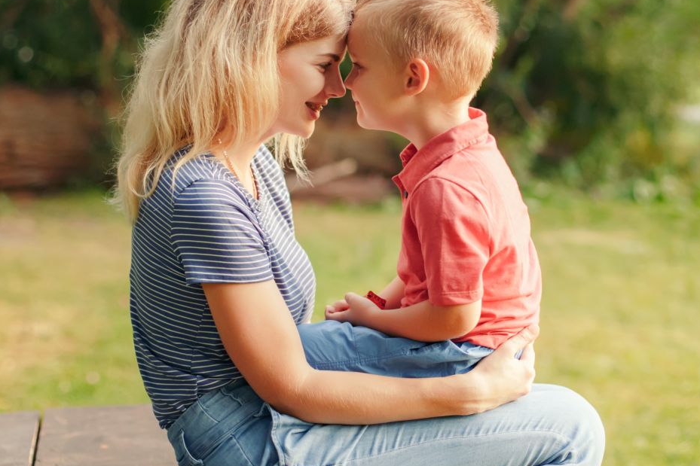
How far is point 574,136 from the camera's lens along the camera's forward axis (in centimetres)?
973

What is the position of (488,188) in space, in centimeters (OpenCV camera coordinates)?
(27, -9, 198)

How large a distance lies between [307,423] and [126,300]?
4217mm

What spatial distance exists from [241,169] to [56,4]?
8.24m

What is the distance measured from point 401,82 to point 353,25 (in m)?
0.15

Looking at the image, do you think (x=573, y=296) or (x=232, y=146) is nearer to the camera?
(x=232, y=146)

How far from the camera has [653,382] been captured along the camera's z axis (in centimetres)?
480

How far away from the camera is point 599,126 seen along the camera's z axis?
9.48 m

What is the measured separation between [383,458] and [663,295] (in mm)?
4681

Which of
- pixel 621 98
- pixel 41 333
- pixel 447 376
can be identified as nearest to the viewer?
pixel 447 376

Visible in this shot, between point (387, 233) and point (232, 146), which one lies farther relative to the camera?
point (387, 233)

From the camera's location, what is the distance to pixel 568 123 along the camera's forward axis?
377 inches

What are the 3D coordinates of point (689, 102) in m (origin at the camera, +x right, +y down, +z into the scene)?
(3.27, -1.26, 9.78)

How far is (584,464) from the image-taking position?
1.99 m

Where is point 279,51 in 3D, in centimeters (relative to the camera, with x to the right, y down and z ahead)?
(-14, -35, 203)

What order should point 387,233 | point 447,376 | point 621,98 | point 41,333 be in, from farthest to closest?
point 621,98
point 387,233
point 41,333
point 447,376

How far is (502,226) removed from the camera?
6.47 feet

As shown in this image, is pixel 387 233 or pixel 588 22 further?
pixel 588 22

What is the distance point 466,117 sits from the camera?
2.14 metres

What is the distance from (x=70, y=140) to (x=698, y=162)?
5840 millimetres

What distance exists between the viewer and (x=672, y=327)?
18.4 feet

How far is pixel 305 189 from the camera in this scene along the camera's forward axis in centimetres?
908

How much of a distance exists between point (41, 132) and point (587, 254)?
483 cm
